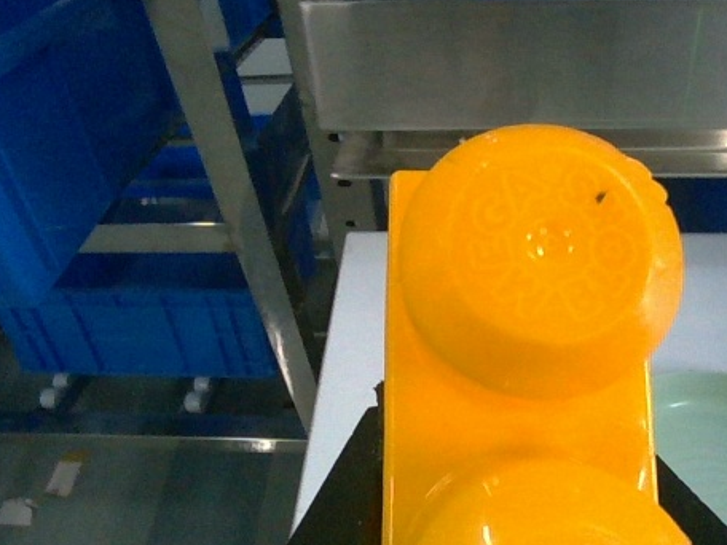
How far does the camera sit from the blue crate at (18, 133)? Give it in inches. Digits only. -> 19.2
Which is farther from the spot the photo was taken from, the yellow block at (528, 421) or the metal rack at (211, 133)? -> metal rack
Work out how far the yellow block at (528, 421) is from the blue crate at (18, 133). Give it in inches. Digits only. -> 19.9
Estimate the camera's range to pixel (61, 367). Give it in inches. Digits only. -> 40.2
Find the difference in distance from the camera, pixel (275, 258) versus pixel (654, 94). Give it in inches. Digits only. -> 11.6
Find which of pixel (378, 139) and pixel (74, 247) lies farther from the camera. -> pixel (74, 247)
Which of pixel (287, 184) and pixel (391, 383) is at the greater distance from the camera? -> pixel (287, 184)
